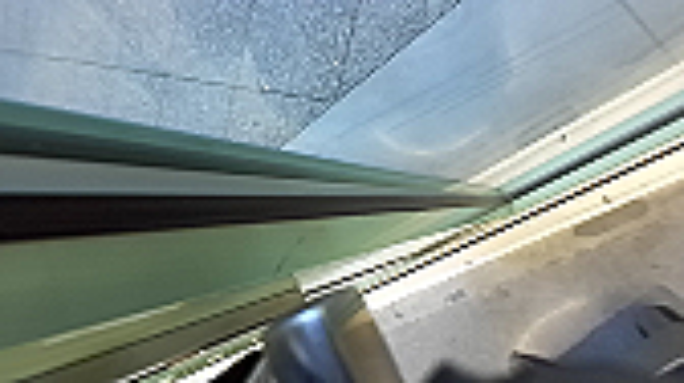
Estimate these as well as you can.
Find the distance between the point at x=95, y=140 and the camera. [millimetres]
133 millimetres
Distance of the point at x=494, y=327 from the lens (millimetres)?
982 millimetres
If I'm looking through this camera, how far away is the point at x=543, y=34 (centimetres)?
86.4 centimetres
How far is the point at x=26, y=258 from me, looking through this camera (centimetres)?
11.7 centimetres
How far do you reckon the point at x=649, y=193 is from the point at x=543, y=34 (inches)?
17.0 inches
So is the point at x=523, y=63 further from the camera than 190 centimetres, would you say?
no
